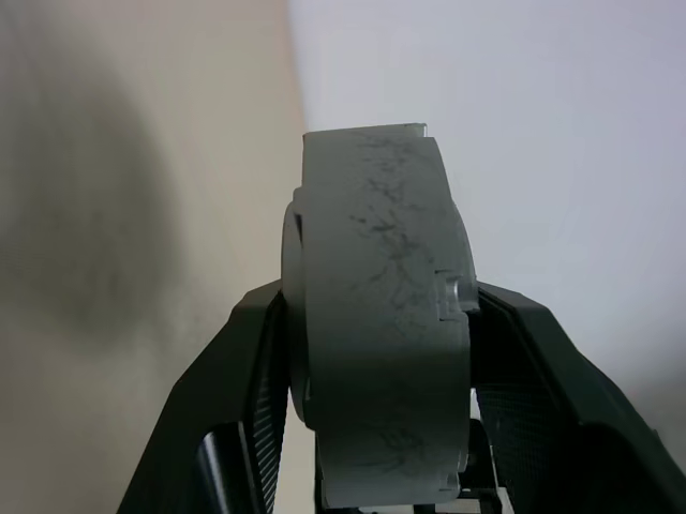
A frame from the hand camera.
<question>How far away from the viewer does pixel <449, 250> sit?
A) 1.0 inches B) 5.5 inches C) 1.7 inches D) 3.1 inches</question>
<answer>D</answer>
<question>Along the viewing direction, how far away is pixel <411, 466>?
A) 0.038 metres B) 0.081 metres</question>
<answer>B</answer>
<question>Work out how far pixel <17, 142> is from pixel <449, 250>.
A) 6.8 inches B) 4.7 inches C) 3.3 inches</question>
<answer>B</answer>
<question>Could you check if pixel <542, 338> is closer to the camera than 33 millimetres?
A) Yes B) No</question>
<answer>B</answer>
